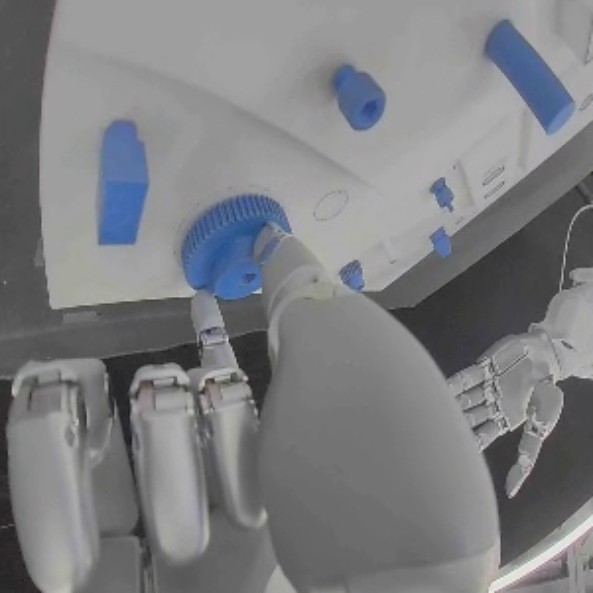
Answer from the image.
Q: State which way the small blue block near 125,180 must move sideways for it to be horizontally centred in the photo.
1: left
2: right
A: 2
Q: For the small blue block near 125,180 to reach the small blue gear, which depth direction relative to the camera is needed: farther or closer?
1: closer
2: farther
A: 2
